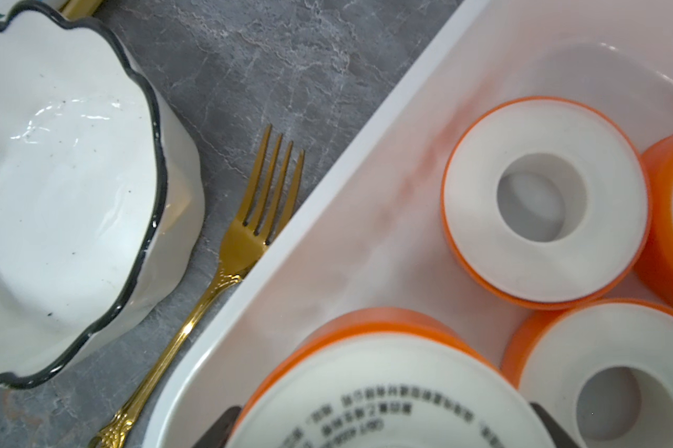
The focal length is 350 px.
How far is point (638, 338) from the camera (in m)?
0.114
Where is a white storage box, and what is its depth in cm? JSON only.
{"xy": [665, 17], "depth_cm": 13.1}
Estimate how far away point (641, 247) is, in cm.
11.7
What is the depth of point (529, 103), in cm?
12.9
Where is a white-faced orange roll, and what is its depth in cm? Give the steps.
Location: (381, 382)
Edges: (237, 423), (540, 423)
Size in the image = 540 - 237 = 303 px
Physical size ≈ 5.5 cm
Depth = focal length × physical size / size in the image = 350 × 5.5 / 303 = 6.4 cm
